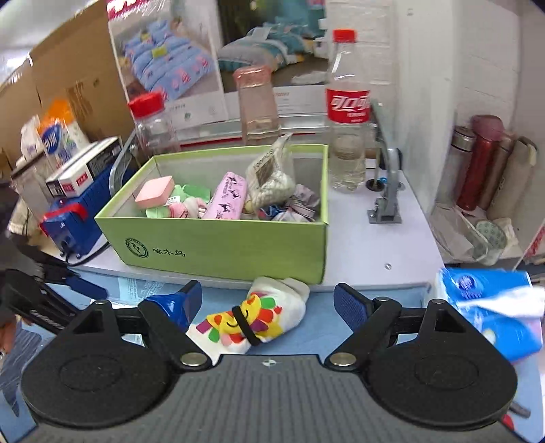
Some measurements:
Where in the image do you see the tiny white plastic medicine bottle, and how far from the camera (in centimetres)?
The camera can't see the tiny white plastic medicine bottle from here.
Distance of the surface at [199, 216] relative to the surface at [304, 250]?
17.9 cm or so.
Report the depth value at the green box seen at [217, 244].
Looks like 24.4 cm.
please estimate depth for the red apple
I don't see any red apple in this image.
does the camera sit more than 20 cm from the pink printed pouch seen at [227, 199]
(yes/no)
Yes.
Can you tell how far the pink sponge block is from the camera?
Close to 32.4 cm.
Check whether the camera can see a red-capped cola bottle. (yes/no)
Yes.
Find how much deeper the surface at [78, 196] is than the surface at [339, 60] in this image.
The surface at [78, 196] sits 8.0 cm further back.
